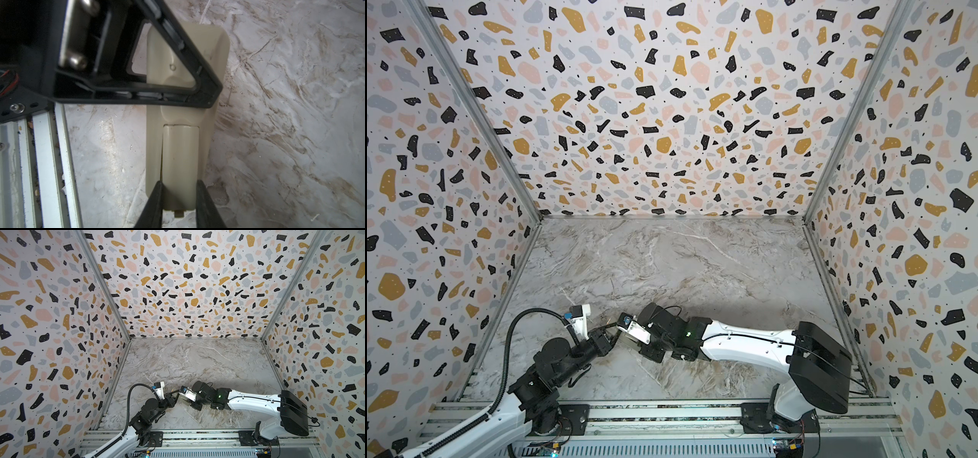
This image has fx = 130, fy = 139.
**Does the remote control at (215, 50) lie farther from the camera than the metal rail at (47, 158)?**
No

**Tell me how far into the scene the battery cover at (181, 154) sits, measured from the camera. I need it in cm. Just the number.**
8.3

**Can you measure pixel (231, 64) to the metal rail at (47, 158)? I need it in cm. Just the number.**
32.4

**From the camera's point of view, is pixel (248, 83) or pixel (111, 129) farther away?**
pixel (248, 83)

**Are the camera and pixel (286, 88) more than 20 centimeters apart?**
Yes

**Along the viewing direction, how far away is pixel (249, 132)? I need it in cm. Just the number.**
22.1

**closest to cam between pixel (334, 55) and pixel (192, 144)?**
pixel (192, 144)

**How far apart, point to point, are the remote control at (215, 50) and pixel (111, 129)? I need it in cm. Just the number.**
18.4

